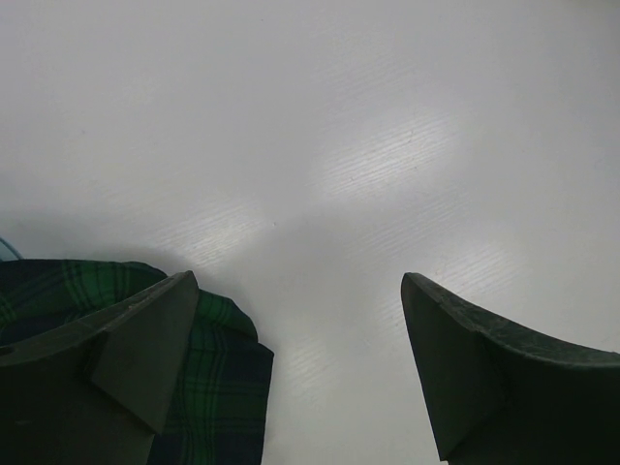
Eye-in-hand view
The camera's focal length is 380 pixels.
(1) Distance from camera: which is greater, the point at (288, 103) or the plaid skirt at (233, 388)?
a: the point at (288, 103)
b: the plaid skirt at (233, 388)
Solution: a
(2) Which lies at the greater depth: the point at (510, 279) or the point at (32, 77)?
a: the point at (32, 77)
b: the point at (510, 279)
Solution: b
(3) How far is the point at (163, 33) from where the picture was taken?
a: 202 millimetres
b: 325 millimetres
Solution: b
(4) Report the depth value at the point at (303, 55).
a: 493 millimetres
b: 1032 millimetres
c: 713 millimetres
d: 341 millimetres
Solution: d
(5) What distance is the point at (446, 369) from the camera at?
a: 168 millimetres
b: 106 millimetres
c: 42 millimetres
d: 67 millimetres
Solution: b
(6) Distance from the plaid skirt at (233, 388) to the point at (288, 103)?
a: 245 millimetres
b: 122 millimetres
Solution: a
(7) Estimate the camera's range to the point at (150, 357).
a: 111 millimetres
b: 55 millimetres
Solution: a
